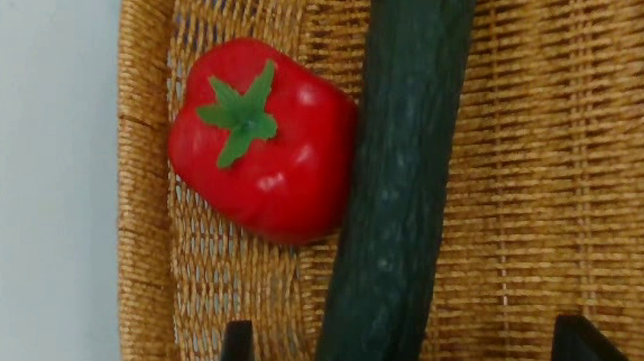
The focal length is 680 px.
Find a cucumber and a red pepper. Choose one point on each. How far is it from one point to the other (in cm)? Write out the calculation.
Cucumber: pixel (420, 31), depth ≈ 21.9 cm
Red pepper: pixel (263, 130), depth ≈ 25.0 cm
Offset across the image ≈ 5.7 cm
Depth offset = 25.0 − 21.9 = 3.1 cm
Total distance = √(offset across the image² + depth offset²) = √(5.7² + 3.1²) = 6.5 cm
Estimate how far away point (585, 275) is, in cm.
24.4
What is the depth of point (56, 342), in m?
0.387
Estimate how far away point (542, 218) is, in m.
0.254
